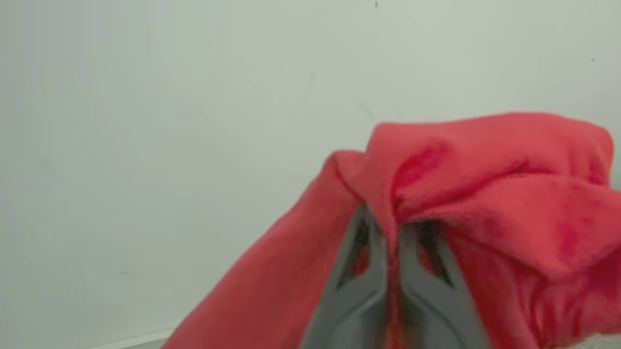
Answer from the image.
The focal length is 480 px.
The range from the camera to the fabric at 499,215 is 9.2 centimetres.
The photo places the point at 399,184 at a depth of 9.6 centimetres.
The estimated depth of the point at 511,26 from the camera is 81.5 centimetres.
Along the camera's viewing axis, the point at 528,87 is 90.3 centimetres out.
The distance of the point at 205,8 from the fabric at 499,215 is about 57.4 centimetres.
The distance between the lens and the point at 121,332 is 76.0 centimetres.
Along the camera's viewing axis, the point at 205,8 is 60.2 centimetres out.
